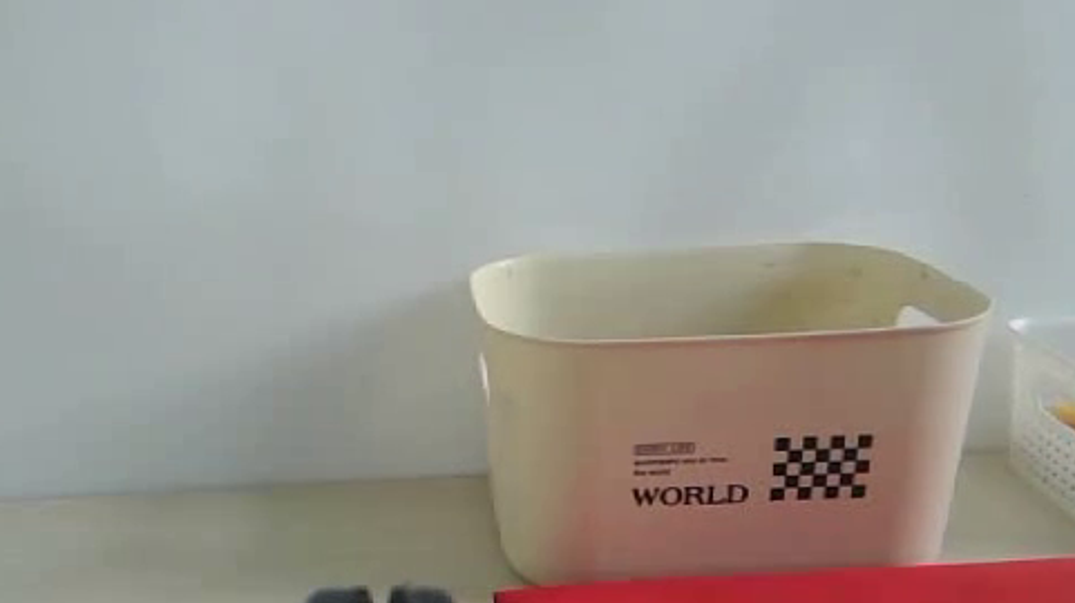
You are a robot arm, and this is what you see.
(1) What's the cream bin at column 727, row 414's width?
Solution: roughly 0.238 m
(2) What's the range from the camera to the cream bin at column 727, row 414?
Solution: The camera is 0.530 m from the cream bin at column 727, row 414.
